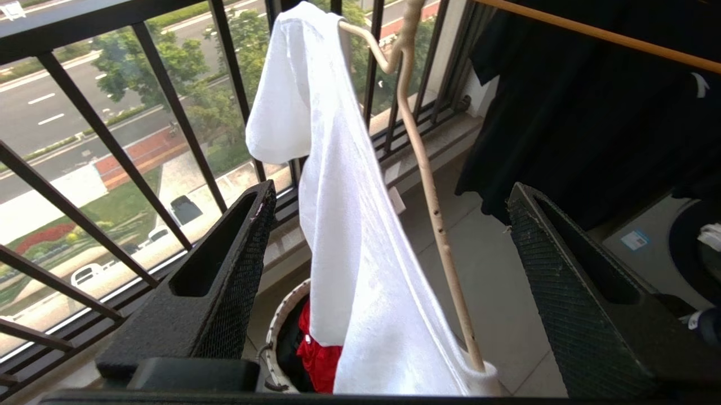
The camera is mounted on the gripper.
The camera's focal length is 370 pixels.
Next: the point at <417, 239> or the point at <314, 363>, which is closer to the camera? point at <314, 363>
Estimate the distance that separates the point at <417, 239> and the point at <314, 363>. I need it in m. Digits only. 0.81
